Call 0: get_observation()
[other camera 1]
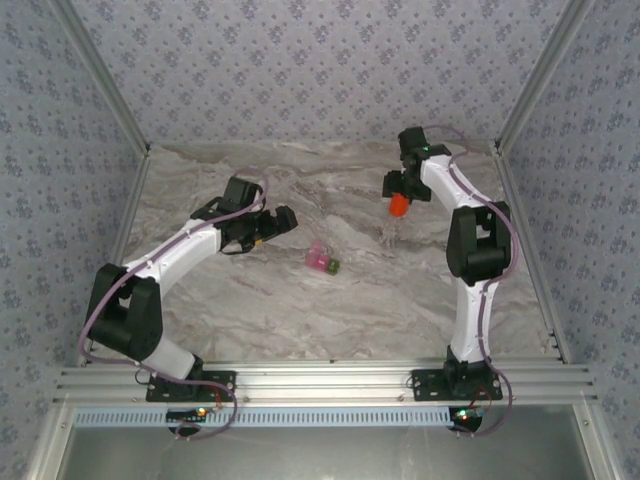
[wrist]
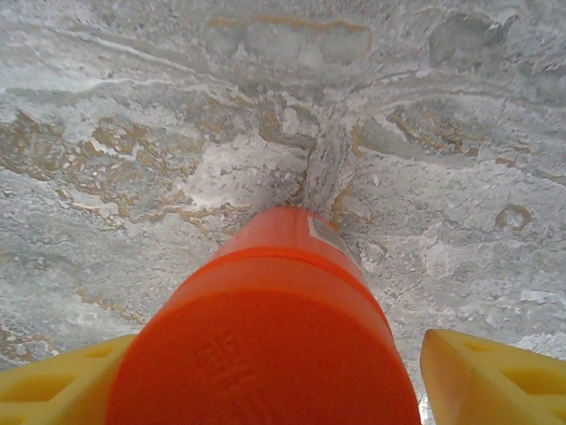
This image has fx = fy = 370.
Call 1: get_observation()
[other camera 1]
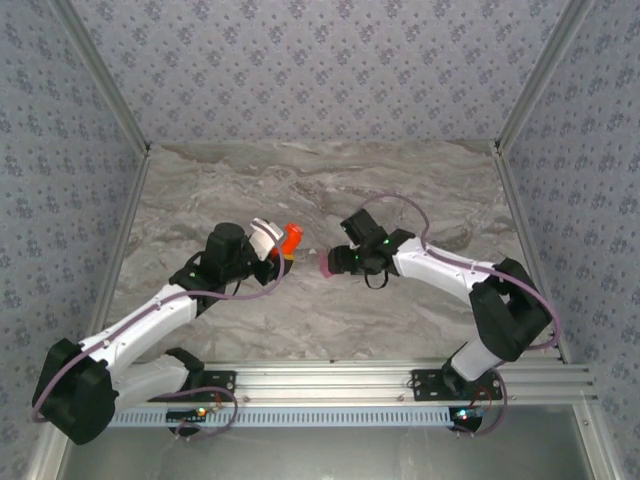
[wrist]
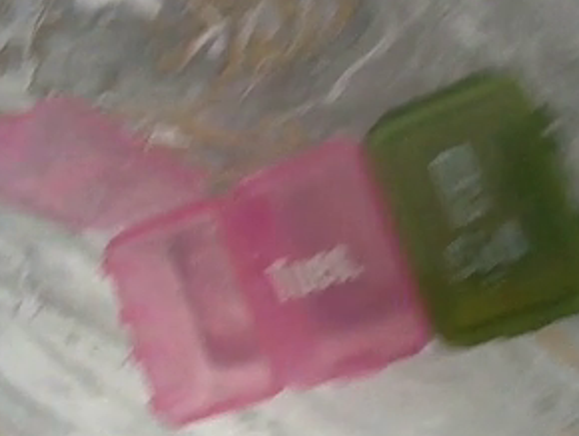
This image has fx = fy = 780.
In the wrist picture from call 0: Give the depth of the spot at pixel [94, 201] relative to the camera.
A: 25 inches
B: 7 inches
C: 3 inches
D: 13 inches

B

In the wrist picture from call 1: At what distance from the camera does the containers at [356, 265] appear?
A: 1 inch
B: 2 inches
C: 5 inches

C

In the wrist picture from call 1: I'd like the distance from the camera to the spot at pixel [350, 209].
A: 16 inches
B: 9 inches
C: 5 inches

C

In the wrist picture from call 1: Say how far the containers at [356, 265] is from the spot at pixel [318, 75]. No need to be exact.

2 inches

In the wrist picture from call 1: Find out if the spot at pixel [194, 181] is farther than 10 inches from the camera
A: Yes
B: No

B

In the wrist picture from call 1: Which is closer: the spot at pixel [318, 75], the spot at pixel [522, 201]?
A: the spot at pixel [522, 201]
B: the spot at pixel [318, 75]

A

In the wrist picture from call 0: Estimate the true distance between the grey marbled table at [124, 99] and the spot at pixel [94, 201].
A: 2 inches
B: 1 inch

A

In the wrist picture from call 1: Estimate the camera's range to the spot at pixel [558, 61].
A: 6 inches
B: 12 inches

A

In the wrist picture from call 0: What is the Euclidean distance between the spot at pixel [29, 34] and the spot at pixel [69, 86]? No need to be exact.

1 inch

